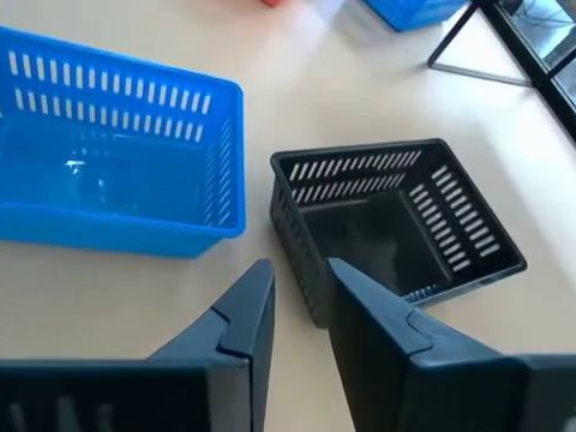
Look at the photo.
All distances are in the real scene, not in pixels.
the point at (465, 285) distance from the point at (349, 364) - 172 mm
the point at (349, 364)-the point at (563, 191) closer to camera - the point at (349, 364)
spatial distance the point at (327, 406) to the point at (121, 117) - 219 mm
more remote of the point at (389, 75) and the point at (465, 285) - the point at (389, 75)
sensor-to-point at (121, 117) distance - 250 mm
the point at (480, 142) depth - 423 mm
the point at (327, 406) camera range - 222 mm
